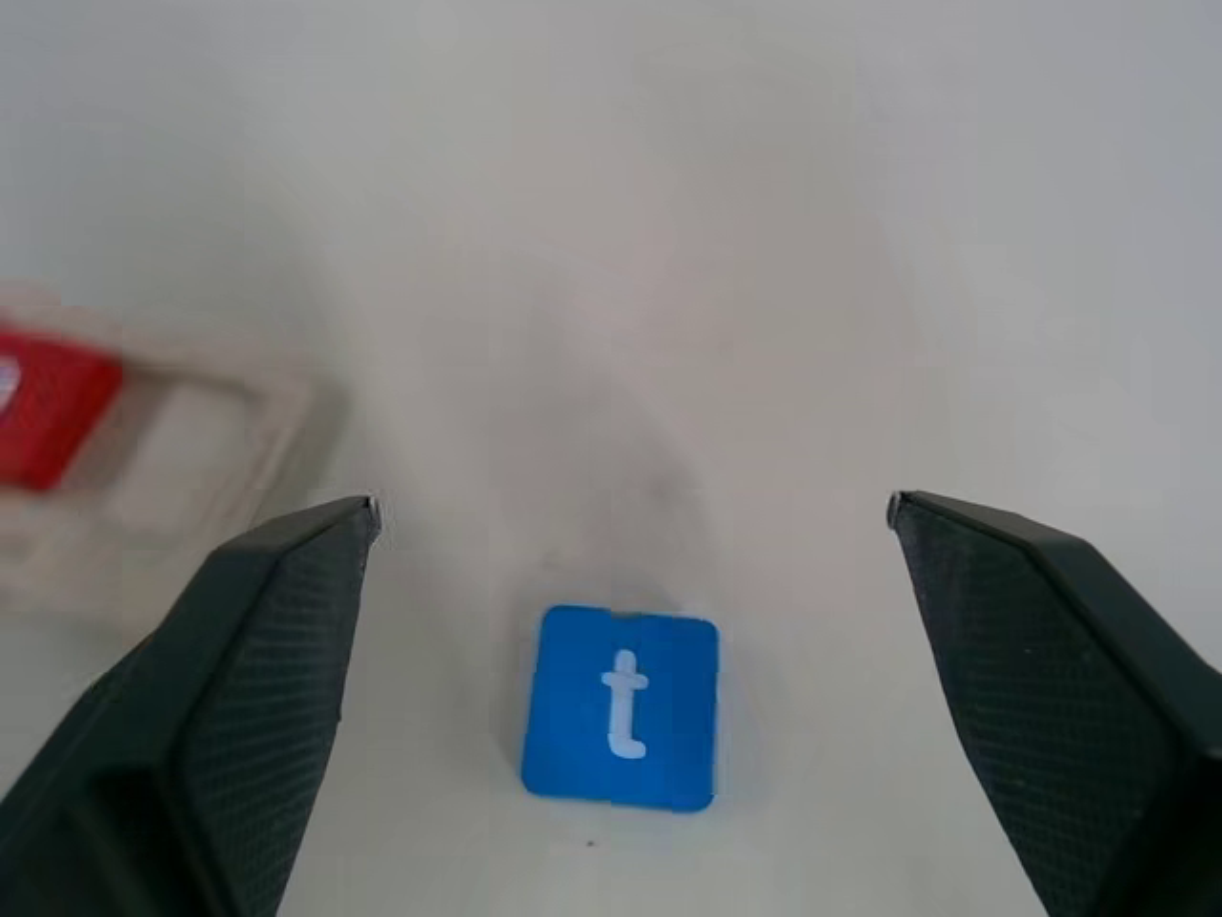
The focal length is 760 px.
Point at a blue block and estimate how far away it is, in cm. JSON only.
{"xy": [621, 730], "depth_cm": 12.8}
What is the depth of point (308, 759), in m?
0.079
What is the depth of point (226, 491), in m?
0.153
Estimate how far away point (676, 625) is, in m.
0.136
